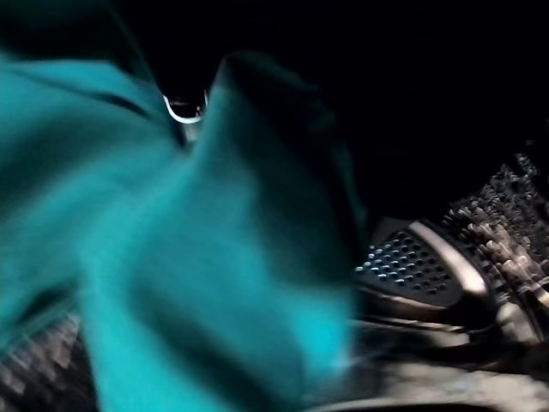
**Depth reading at point <265, 166>? Answer in millimetres. No need to be exact. Just the number.**
78

**Estimate the distance between the camera and point <306, 397>. Answer in millimetres. No need to be exact. Just the number.**
84

**distance from camera to point <28, 348>? Answer in millimetres. No need to be exact. Just the number.**
134

